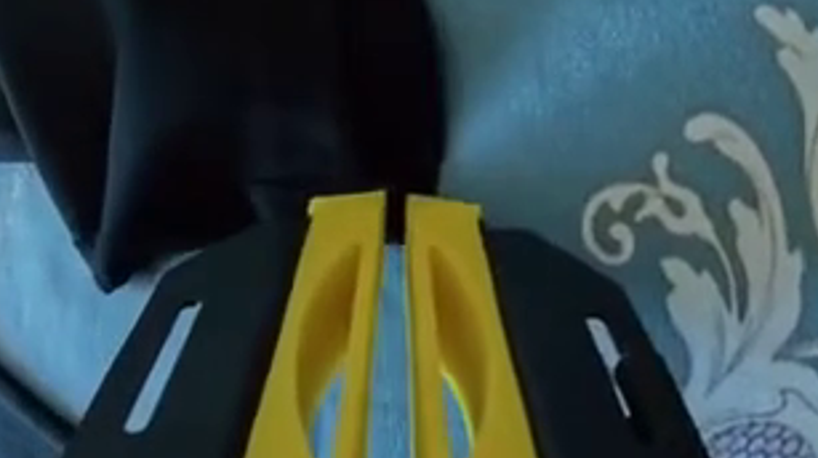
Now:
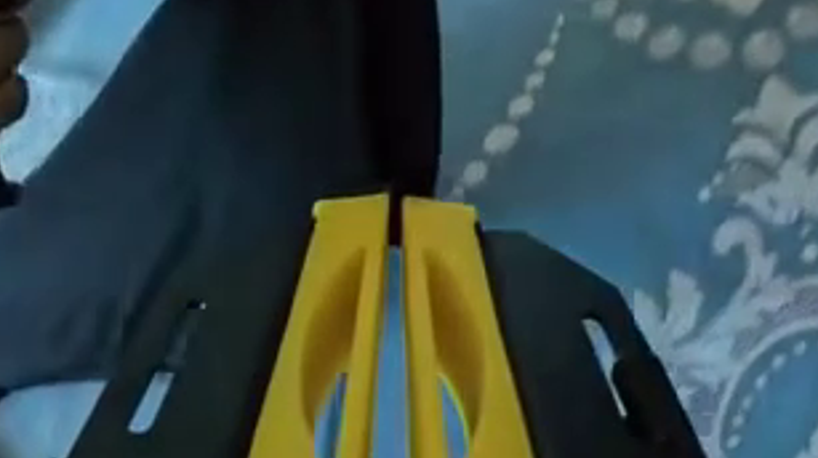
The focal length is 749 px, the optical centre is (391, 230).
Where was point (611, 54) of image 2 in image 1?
out of view
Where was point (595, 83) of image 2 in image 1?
out of view
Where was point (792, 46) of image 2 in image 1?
out of view
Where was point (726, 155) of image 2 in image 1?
out of view
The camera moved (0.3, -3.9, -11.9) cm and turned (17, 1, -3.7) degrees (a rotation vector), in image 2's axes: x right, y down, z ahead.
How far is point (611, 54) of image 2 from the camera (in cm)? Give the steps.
Same point in image 1: out of view, so can't triangulate
Estimated depth: about 32.3 cm
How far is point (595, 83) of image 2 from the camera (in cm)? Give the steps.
Same point in image 1: out of view, so can't triangulate
Estimated depth: about 31.9 cm
